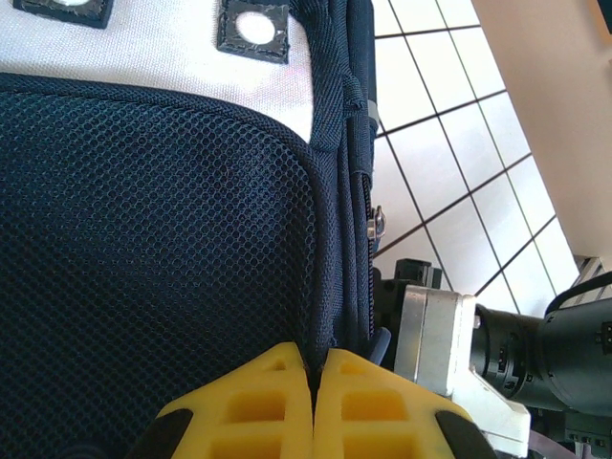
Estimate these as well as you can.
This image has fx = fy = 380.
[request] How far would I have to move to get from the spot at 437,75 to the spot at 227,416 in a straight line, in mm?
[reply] Looks like 482 mm.
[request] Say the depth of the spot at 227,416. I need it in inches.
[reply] Estimated at 2.6 in.
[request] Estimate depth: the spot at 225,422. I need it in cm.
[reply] It's roughly 6.3 cm from the lens.
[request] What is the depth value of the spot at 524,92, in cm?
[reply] The spot at 524,92 sits about 59.7 cm away.
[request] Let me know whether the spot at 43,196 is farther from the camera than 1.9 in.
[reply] yes
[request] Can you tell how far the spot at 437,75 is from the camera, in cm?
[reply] Around 45.6 cm.
